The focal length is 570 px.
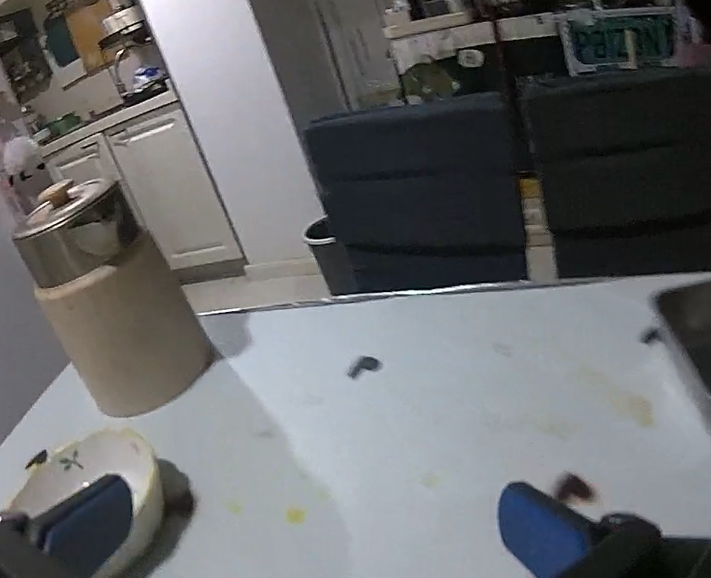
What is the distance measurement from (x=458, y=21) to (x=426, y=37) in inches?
5.17

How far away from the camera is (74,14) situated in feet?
7.826

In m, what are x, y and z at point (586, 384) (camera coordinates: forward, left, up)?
(0.400, -0.176, -0.068)

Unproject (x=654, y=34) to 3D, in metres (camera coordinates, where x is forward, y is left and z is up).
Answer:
(1.529, -0.971, 0.856)

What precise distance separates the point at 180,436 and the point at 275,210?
6.172 feet

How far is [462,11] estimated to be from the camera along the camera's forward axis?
1.806 m

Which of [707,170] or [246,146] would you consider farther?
[246,146]

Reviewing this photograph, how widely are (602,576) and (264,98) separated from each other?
2163mm

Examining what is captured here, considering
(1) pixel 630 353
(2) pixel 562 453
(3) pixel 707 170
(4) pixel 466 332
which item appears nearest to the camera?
(2) pixel 562 453

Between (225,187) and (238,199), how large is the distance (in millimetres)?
74

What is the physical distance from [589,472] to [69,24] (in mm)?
3081

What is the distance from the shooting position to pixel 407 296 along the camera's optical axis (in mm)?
577

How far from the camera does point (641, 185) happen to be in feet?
2.775

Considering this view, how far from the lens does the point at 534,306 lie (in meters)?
0.502

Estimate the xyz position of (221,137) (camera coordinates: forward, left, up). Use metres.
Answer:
(2.191, 0.531, 0.623)

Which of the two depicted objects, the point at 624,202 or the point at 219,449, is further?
the point at 624,202

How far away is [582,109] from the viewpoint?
80.4 cm

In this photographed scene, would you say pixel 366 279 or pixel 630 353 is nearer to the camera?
pixel 630 353

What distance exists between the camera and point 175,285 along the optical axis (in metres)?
0.542

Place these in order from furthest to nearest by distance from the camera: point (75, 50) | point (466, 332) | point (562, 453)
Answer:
point (75, 50), point (466, 332), point (562, 453)

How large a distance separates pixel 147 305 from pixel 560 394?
367 millimetres

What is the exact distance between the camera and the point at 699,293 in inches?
15.43

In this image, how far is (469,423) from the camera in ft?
1.319
